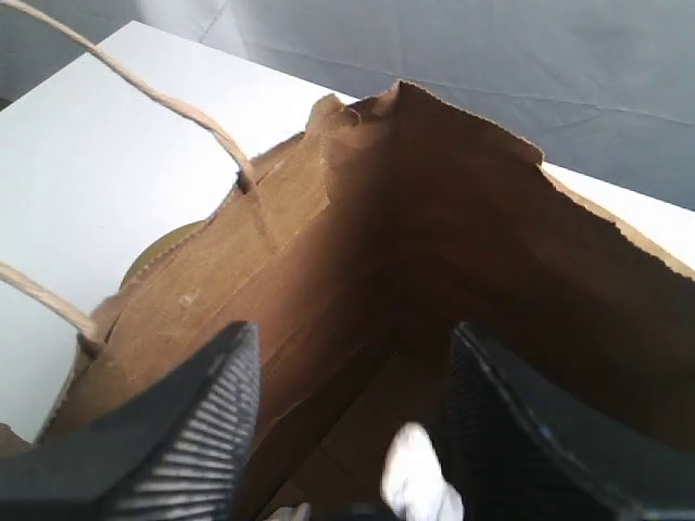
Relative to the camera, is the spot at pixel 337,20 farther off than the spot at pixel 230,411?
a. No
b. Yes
b. Yes
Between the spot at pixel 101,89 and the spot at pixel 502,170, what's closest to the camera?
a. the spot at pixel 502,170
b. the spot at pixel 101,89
a. the spot at pixel 502,170
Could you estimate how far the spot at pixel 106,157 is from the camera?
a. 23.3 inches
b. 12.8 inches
a. 23.3 inches
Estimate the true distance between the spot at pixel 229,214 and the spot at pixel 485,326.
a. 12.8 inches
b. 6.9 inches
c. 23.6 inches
b. 6.9 inches
